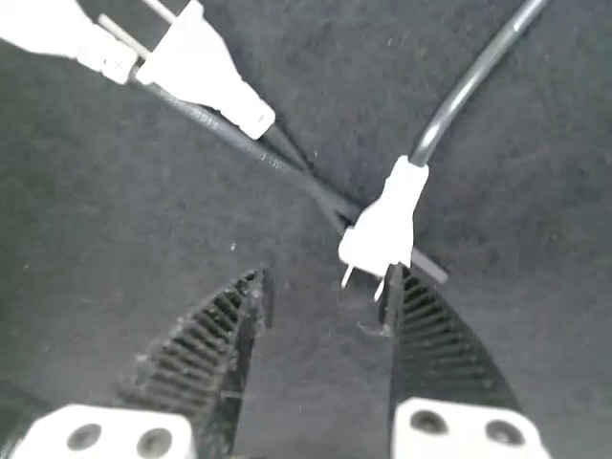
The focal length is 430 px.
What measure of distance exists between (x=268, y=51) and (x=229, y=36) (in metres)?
0.012

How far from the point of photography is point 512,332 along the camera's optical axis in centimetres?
17.9

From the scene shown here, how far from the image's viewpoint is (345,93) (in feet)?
0.439

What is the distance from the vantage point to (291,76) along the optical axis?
5.21 inches

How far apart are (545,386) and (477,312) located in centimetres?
5.7

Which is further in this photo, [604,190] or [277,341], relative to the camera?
[277,341]

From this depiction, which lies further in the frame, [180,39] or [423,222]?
[423,222]

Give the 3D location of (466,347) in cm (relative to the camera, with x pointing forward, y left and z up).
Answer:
(9.4, -3.6, -2.7)

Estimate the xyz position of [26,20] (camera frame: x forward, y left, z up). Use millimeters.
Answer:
(122, 78, 57)

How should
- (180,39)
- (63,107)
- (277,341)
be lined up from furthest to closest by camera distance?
(277,341)
(63,107)
(180,39)

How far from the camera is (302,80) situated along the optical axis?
13.3 centimetres

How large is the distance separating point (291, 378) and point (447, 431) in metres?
0.135

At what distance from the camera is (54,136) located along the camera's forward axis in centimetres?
14.7

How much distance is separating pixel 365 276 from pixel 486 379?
84mm

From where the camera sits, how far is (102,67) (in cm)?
13.2

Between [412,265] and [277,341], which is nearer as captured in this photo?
[412,265]

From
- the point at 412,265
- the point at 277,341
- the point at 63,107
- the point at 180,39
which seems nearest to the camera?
the point at 180,39

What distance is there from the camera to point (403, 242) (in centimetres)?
14.7

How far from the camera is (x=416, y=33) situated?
0.124 meters

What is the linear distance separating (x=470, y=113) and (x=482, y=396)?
0.283ft

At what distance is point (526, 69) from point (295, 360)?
14.3 centimetres

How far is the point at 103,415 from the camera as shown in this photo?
0.076m

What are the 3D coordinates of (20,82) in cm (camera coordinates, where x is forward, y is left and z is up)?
(13.8, 8.9, 4.5)
